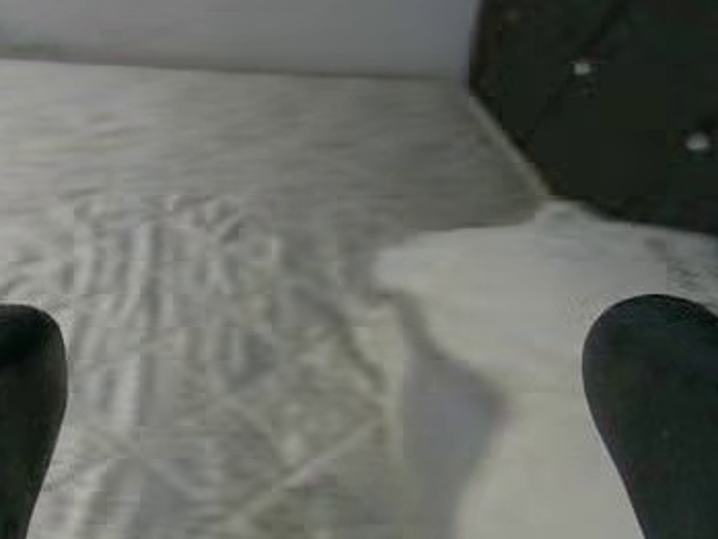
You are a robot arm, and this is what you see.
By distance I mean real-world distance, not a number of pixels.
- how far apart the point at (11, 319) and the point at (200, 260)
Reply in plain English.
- Roughly 78.8cm in a straight line.
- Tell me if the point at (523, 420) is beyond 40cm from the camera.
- Yes.
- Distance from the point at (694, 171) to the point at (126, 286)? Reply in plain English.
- Looks like 54.8cm.
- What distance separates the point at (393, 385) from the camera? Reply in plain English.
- Depth: 62.9cm.
